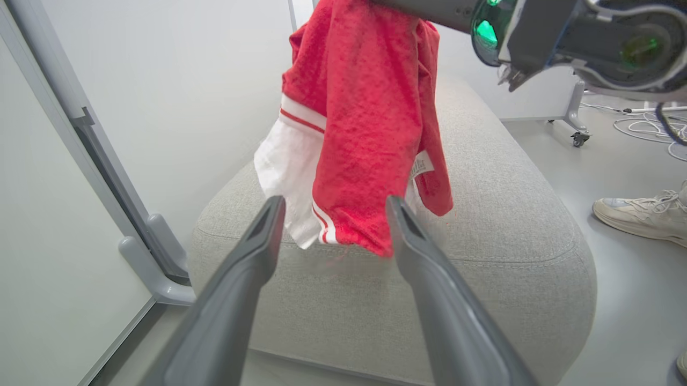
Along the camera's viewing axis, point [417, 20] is 19.0 centimetres out.
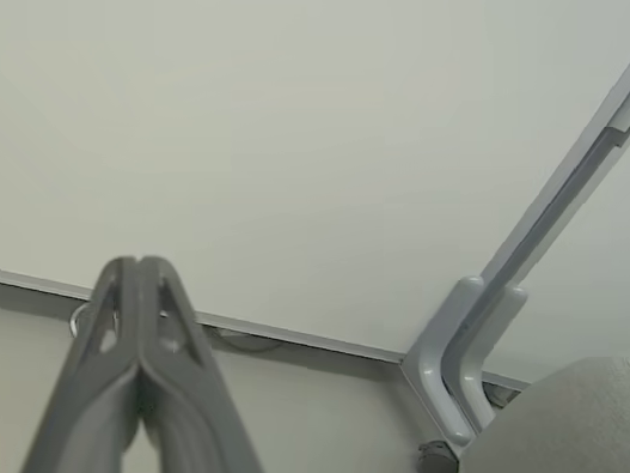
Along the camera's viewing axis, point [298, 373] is 95.7 centimetres out.
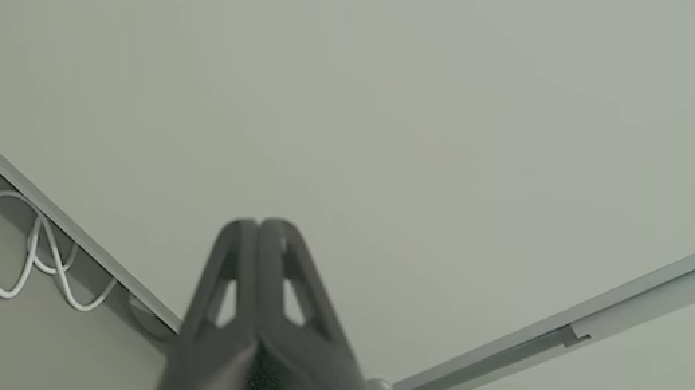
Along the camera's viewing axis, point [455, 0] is 64.7 centimetres out.
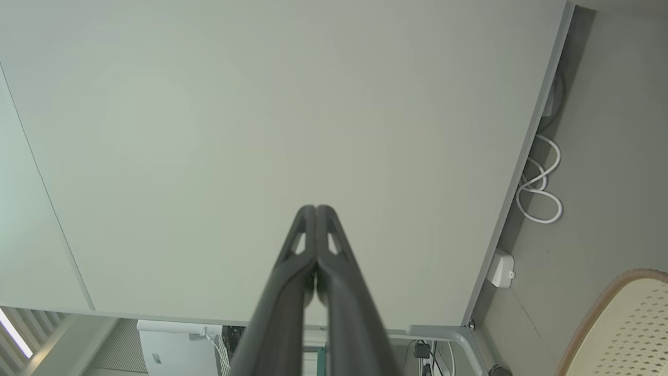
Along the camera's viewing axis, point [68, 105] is 63.2 centimetres out.
